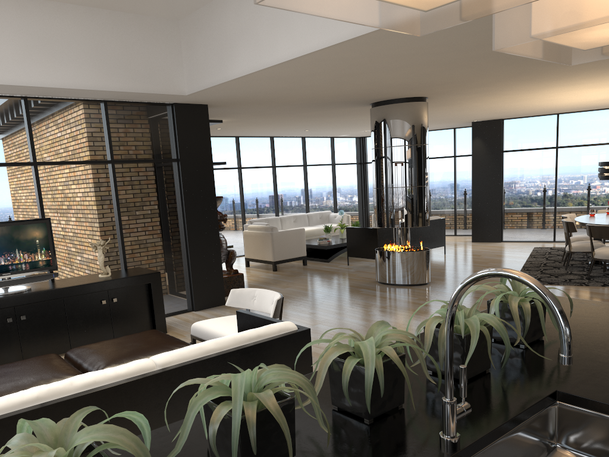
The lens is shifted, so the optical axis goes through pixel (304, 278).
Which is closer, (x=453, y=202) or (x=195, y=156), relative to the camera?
(x=195, y=156)

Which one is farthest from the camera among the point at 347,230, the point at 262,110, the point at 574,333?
the point at 347,230

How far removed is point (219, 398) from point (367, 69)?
482 cm

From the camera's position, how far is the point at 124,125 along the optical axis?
21.0 ft

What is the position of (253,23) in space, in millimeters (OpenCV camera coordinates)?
(-483, -2422, 4983)

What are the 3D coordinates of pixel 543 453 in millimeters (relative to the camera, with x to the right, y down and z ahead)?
(657, 480, 1440)

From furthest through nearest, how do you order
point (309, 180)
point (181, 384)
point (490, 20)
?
1. point (309, 180)
2. point (490, 20)
3. point (181, 384)

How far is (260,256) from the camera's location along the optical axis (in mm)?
10228

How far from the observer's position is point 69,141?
602 cm

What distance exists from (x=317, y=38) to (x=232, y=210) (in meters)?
7.95

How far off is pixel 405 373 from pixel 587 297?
6351 millimetres

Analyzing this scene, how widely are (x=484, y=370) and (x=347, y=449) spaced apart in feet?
2.00

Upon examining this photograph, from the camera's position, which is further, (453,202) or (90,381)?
(453,202)

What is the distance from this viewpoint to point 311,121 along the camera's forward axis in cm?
973

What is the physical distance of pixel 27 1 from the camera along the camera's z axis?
5.04 meters

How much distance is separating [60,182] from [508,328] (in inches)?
220

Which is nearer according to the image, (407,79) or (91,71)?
(91,71)

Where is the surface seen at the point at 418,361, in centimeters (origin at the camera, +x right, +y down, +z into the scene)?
(33, 24, 153)

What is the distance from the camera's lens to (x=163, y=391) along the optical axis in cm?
275

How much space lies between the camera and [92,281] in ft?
18.6

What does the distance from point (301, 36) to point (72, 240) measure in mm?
3548

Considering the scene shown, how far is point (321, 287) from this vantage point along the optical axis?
27.2 feet

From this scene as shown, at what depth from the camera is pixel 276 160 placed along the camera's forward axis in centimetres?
1275
